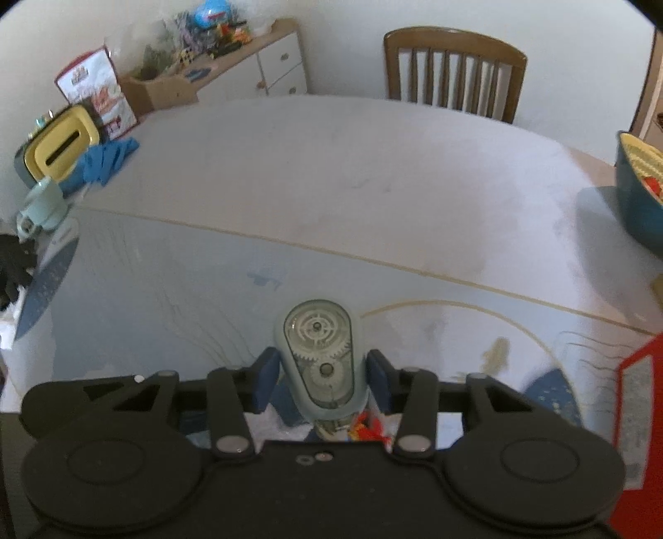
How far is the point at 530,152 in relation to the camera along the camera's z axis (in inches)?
12.43

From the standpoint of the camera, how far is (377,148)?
1.130 ft

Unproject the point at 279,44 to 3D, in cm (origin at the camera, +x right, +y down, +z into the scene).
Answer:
(-14.3, -77.4, 77.1)

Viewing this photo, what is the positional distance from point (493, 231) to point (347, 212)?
0.14 meters

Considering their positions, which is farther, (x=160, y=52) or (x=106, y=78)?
(x=160, y=52)

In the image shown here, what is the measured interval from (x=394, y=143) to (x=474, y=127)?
0.422 ft

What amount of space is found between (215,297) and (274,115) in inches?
12.82

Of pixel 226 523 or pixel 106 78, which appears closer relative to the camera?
pixel 226 523

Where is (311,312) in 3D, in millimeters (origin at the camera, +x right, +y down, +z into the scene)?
(-6, 13, 143)

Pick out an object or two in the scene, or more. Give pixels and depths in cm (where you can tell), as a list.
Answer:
- wooden chair (453, 72): 79.0 cm
- mug (43, 205)
- pale blue correction tape dispenser (319, 353): 13.2 cm
- yellow tissue box (57, 147)
- blue cloth (105, 162): 42.1 cm

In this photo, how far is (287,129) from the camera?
1.303 ft

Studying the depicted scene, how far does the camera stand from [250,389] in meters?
0.09

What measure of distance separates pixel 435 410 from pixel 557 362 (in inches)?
7.61

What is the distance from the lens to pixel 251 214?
310 mm

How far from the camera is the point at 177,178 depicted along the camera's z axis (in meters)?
0.38

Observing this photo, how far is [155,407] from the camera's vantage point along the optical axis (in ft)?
0.21

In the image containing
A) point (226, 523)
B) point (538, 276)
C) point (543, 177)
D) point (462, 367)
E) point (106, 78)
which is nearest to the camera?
point (226, 523)

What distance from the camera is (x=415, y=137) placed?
349mm
